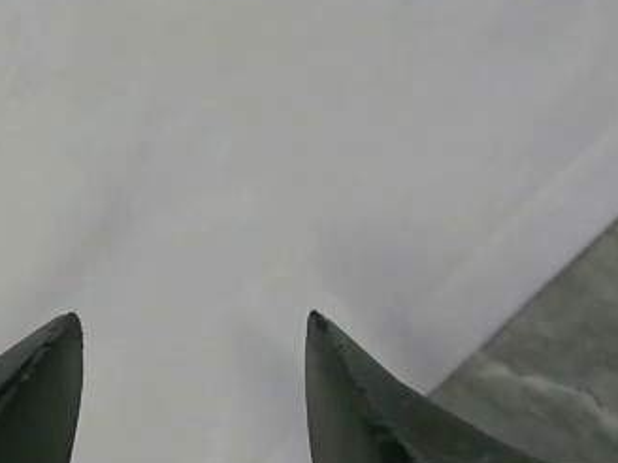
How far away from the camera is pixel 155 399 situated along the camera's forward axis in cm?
24.2

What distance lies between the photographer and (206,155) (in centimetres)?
22.3

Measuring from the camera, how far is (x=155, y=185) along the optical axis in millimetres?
227

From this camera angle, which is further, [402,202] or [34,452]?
[402,202]

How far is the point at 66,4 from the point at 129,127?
42 millimetres

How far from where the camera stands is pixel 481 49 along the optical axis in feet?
0.681

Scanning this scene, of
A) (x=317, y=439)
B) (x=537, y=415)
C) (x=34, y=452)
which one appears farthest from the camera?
(x=537, y=415)

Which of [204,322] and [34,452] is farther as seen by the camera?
[204,322]

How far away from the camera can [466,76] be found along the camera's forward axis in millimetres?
209

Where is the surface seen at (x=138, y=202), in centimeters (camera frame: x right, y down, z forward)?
(-5.4, -0.9, 22.9)

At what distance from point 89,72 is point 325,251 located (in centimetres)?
9.1

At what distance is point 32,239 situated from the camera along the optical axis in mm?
237

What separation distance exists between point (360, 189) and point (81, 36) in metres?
0.097

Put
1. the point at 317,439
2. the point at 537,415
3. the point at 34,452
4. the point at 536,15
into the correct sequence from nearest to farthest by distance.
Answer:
the point at 34,452 → the point at 317,439 → the point at 536,15 → the point at 537,415

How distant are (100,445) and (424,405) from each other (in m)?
0.179

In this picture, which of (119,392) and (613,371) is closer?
(613,371)

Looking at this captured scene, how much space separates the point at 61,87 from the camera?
0.740 ft

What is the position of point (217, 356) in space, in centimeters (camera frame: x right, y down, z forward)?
(-2.9, 4.0, 23.5)

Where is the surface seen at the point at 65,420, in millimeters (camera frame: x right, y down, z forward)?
(-43, 34, 127)

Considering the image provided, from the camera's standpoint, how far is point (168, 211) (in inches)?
8.99

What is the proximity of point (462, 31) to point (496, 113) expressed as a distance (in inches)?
0.96

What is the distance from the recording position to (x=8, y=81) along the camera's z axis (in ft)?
0.746

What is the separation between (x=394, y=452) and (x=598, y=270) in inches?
5.93
